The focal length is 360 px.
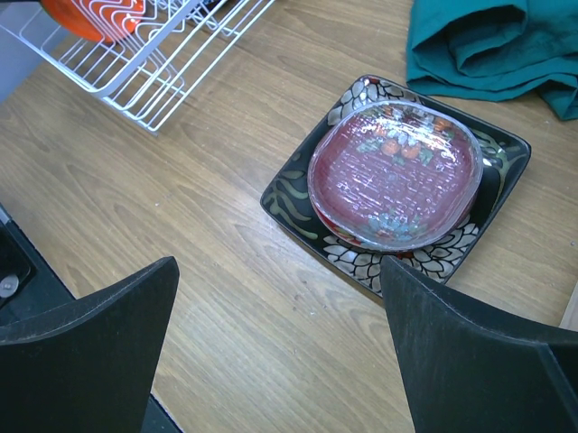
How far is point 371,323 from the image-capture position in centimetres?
31.9

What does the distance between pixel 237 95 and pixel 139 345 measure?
1.324 ft

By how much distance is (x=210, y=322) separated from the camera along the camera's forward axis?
1.179 feet

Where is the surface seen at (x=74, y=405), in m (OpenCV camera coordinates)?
(-0.049, 0.043, 0.080)

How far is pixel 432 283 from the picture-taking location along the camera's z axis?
0.11 meters

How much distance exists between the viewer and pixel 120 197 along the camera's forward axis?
0.45 metres

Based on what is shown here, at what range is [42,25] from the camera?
0.63 metres

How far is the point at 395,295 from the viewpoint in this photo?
0.13 metres

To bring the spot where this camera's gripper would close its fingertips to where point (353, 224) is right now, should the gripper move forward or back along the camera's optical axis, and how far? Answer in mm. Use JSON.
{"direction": "forward", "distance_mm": 173}

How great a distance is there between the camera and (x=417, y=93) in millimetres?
360

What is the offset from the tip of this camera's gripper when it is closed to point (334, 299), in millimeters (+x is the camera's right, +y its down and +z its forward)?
(47, 57, 186)

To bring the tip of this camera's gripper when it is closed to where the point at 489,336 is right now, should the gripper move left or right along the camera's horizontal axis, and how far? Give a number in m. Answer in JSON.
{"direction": "right", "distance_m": 0.044}

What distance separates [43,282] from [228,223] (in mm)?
252

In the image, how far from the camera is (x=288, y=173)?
1.216ft

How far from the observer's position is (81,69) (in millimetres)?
569

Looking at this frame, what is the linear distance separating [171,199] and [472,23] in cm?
38.1

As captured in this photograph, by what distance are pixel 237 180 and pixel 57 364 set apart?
0.35 metres

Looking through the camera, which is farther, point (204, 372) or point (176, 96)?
point (176, 96)

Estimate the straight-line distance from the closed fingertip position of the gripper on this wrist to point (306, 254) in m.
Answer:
0.21

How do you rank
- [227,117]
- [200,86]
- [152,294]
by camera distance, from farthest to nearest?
[200,86] → [227,117] → [152,294]

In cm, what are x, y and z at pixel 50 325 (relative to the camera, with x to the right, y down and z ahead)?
(-5.6, 2.5, 8.1)

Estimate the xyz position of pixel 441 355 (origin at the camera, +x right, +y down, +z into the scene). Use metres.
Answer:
(0.037, 0.034, 0.088)

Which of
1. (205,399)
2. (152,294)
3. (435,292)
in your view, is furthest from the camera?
(205,399)

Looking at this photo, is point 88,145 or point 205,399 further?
point 88,145

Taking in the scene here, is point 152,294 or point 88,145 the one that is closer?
point 152,294

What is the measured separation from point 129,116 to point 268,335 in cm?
29.9

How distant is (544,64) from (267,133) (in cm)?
29.0
